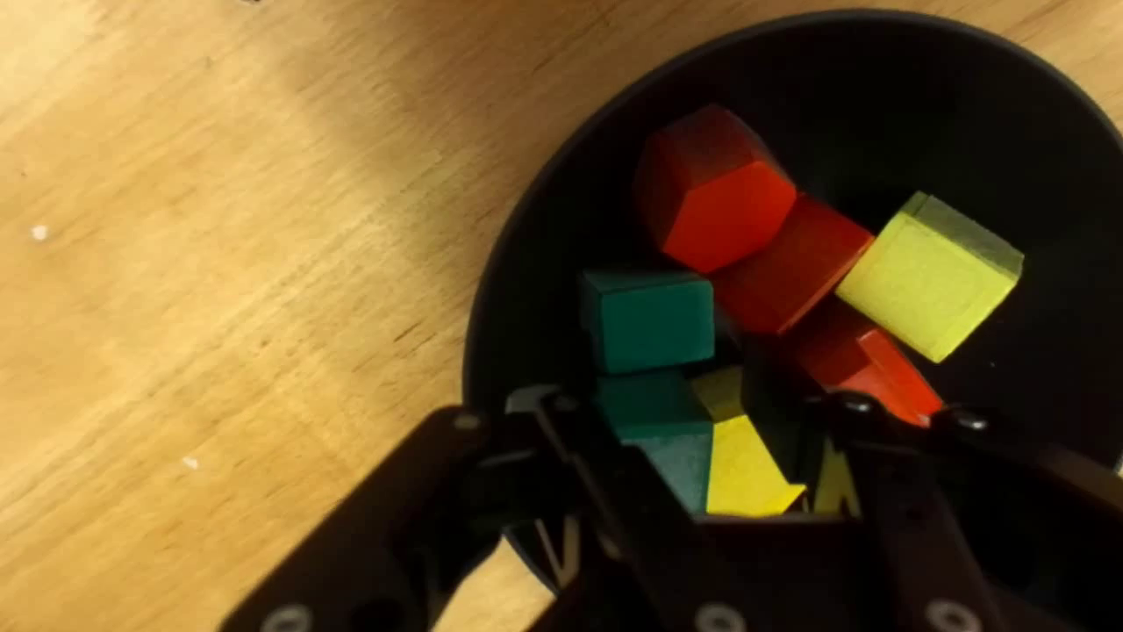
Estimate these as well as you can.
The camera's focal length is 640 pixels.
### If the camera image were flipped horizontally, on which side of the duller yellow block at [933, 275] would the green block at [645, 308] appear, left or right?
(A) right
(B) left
A

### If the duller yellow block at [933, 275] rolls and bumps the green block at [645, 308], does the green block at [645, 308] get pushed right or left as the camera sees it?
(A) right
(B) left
B

